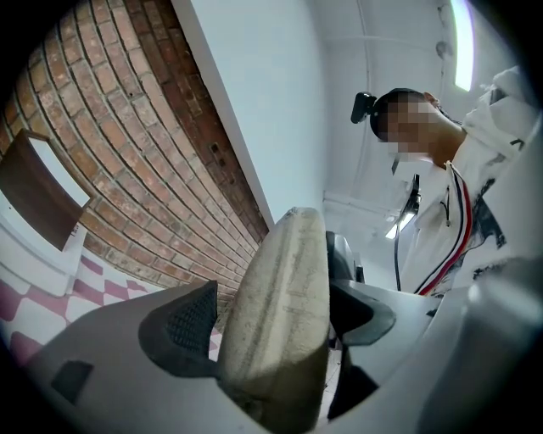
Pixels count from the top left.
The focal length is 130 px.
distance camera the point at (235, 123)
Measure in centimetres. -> It's roughly 41.0 centimetres from the lens.
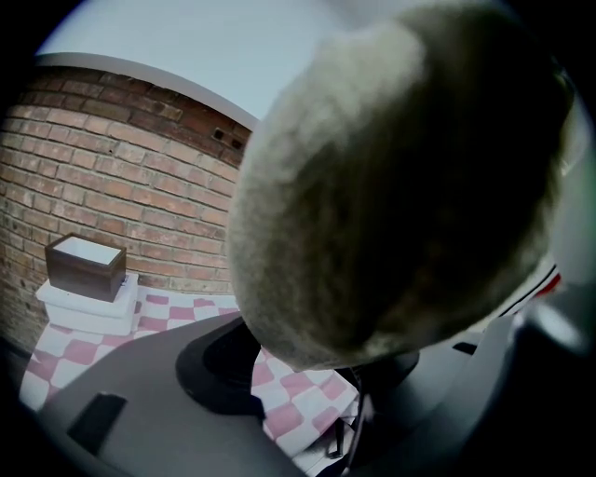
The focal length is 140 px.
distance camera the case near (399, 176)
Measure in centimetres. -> It's roughly 3.9 centimetres from the lens.
